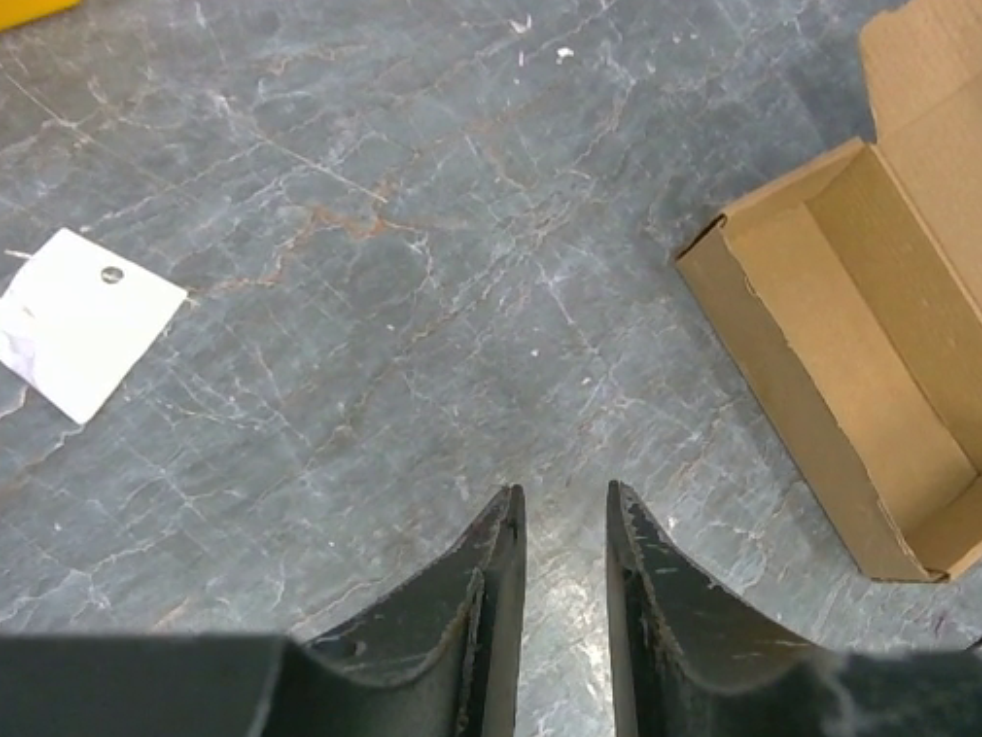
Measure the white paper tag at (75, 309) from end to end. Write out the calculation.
Real span ≈ 5.9 cm
Endpoints: (33, 385), (109, 251)
Span in the image = √((109 - 33)² + (385 - 251)²) = 154 px
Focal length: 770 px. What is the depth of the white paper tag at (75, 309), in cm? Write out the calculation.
Distance from the camera = focal length · real span / span in the image = 770 · 5.9 / 154 = 29.5 cm
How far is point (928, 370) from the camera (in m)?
0.385
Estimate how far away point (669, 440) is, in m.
0.348
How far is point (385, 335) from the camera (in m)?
0.320
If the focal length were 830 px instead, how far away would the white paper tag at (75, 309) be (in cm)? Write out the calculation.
Distance from the camera = focal length · real span / span in the image = 830 · 5.9 / 154 = 31.8 cm
